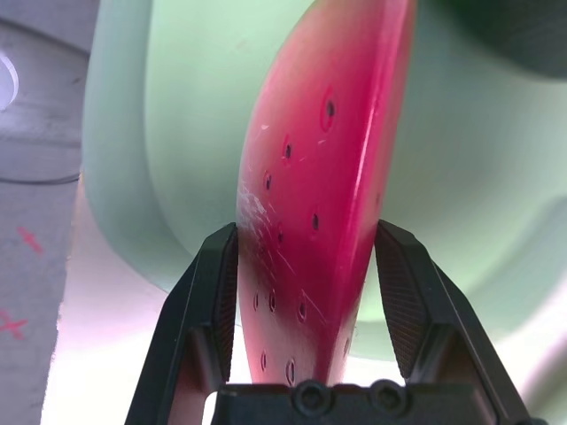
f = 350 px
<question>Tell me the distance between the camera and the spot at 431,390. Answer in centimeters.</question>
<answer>6.6</answer>
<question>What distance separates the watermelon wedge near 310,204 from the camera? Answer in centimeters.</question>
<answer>9.8</answer>
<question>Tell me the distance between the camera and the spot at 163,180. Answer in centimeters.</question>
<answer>14.7</answer>
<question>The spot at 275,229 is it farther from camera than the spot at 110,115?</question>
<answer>nope</answer>
